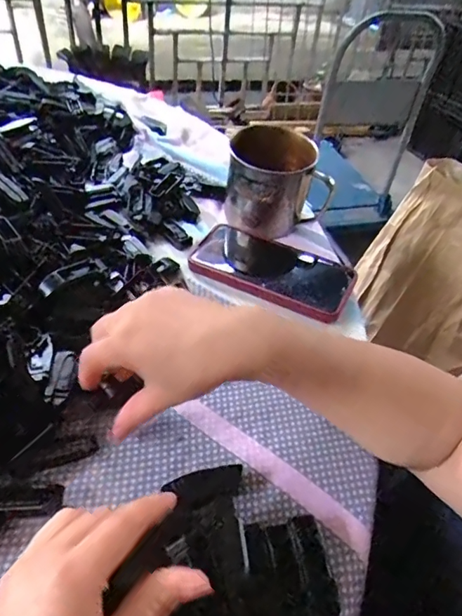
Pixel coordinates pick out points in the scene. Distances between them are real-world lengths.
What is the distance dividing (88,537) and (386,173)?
254.4 centimetres

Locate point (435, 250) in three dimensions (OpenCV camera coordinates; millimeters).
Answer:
(429, -120, 990)

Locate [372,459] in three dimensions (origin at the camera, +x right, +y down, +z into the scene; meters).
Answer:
(0.102, 0.110, 0.342)

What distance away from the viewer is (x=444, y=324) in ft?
3.496

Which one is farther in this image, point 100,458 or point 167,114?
point 167,114

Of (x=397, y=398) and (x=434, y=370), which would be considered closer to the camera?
(x=397, y=398)

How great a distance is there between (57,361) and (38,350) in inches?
0.59

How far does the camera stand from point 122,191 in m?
0.546

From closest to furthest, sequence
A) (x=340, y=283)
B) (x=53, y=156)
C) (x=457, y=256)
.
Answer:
1. (x=340, y=283)
2. (x=53, y=156)
3. (x=457, y=256)

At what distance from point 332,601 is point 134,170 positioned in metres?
0.493

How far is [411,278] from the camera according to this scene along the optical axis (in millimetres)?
1043

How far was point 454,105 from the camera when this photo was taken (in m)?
2.152

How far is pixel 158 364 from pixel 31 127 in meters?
0.413

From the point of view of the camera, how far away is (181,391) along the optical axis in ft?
0.955

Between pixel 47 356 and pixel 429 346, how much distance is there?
98.8 centimetres

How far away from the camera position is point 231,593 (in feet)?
0.891

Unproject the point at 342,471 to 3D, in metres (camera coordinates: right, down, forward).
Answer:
(0.079, 0.116, 0.333)

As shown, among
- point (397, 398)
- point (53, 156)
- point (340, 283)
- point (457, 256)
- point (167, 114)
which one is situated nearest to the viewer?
point (397, 398)

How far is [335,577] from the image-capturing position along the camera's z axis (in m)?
0.284

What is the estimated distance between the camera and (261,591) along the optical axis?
27.4 centimetres

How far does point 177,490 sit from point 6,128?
0.454 metres

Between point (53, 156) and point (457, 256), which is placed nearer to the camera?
point (53, 156)

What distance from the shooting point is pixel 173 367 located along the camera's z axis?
0.289 metres
